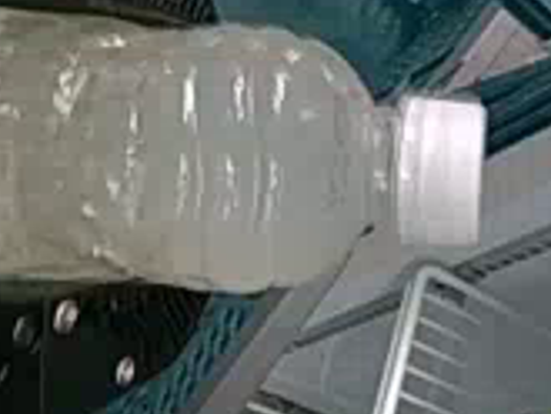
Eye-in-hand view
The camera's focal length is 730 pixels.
* **the white-capped bottle at column 235, row 155 camera range (cm):** 14.4
* **the surface at column 75, row 198 range from camera (cm):** 14.9
* **d(the surface at column 115, row 302, the white-capped bottle at column 235, row 155) (cm):** 3.7
